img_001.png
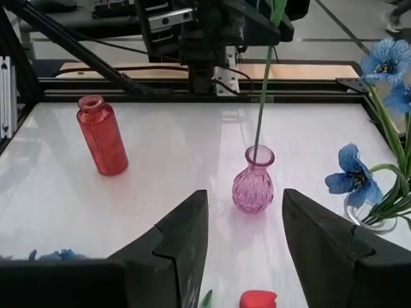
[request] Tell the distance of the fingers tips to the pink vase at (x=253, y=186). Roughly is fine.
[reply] ~27 centimetres
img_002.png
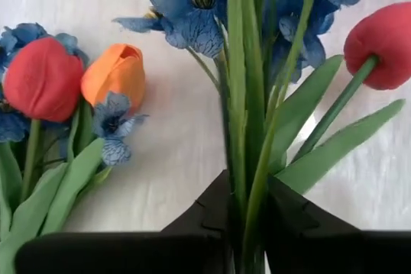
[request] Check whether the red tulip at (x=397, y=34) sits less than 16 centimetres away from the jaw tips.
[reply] yes
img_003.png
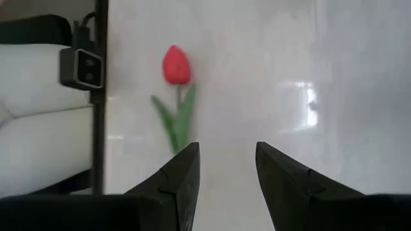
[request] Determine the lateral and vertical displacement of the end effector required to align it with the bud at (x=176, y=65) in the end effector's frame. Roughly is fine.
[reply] left: 5 centimetres, then up: 3 centimetres
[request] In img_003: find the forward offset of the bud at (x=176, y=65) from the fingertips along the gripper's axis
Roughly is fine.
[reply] ~15 centimetres
